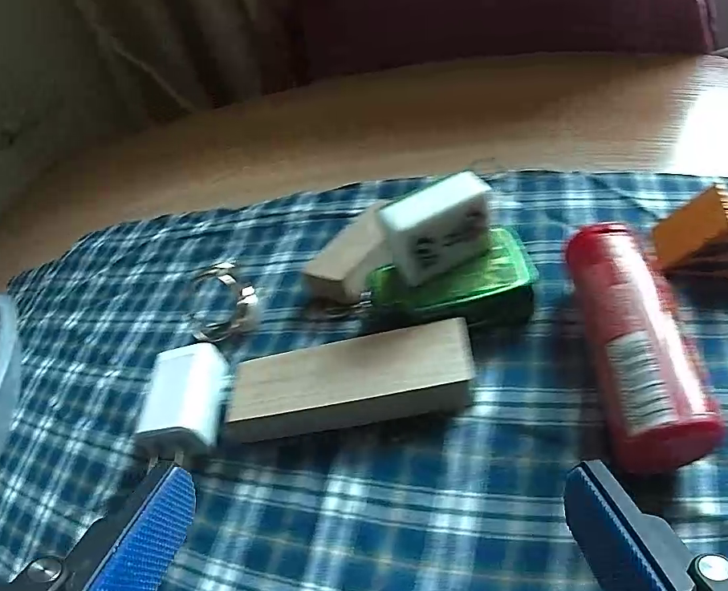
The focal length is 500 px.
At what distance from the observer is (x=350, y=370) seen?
17.9cm

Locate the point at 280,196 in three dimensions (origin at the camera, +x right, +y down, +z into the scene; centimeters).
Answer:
(-5.5, -6.6, 31.9)

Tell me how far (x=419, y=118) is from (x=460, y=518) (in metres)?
0.280

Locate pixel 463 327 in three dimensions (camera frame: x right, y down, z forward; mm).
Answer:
(38, 12, 186)

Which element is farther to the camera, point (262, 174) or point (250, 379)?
point (262, 174)

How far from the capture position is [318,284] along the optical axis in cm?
23.0

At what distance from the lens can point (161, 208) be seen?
14.59 inches

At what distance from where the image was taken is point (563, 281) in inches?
7.82

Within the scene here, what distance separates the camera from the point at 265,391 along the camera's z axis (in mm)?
183

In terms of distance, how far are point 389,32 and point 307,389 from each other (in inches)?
16.47

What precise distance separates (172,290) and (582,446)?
9.37 inches

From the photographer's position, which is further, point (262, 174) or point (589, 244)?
point (262, 174)

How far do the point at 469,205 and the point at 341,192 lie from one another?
135mm

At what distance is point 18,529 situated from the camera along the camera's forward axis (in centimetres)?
19.1

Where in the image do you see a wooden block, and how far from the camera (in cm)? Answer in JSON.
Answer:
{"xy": [347, 259], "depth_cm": 22.8}

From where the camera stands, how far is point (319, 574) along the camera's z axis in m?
0.145

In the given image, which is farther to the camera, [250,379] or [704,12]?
[704,12]

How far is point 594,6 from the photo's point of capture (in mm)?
348
